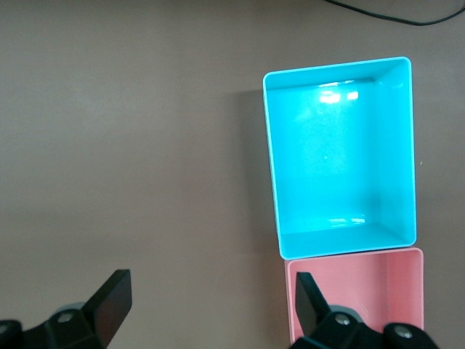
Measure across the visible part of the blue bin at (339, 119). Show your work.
Real size ≈ 24.9 cm
Opposite edges: (271, 165), (412, 151)
Size in pixels = √((412 - 271)² + (165 - 151)²) = 142 px
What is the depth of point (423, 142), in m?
0.562
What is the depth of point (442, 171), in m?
0.569
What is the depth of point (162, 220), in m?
0.585
